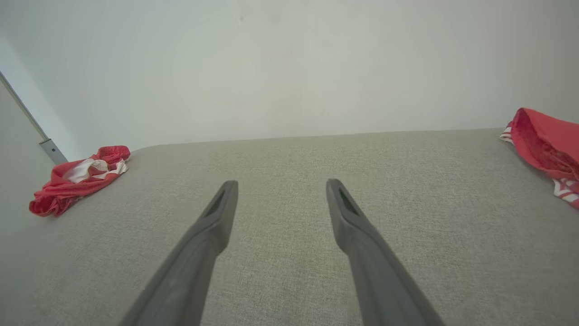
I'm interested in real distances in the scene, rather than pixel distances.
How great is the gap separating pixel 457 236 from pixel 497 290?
5.2 cm

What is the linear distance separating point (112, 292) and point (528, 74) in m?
0.769

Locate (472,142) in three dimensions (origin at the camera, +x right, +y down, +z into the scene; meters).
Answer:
(0.280, -0.056, 0.335)

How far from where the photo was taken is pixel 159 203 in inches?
13.11

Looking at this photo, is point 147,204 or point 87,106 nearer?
point 147,204

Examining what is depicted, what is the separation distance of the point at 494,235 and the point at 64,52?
1.181 metres

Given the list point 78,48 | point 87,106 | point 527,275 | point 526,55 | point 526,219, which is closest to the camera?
point 527,275

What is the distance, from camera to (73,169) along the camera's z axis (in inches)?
15.69

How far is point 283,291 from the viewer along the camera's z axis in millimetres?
193

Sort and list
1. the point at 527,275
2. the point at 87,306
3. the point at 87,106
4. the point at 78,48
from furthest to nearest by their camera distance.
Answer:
1. the point at 87,106
2. the point at 78,48
3. the point at 87,306
4. the point at 527,275

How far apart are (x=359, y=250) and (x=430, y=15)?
0.547m

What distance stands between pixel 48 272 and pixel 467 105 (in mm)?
791

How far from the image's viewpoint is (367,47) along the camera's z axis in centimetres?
47.9

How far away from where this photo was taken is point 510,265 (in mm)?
173

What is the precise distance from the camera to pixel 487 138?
33.8cm

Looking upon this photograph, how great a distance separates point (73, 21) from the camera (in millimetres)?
642

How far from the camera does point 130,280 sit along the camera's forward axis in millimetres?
235

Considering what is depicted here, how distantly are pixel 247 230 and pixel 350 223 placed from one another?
0.189 metres

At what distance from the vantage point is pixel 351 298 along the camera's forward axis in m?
0.178

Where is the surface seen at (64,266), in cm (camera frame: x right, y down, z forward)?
(-29.1, 11.4, 27.3)

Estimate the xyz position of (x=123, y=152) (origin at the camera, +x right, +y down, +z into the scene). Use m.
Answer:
(-0.392, -0.061, 0.515)

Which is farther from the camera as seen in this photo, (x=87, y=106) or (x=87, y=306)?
(x=87, y=106)

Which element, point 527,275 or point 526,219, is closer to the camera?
point 527,275
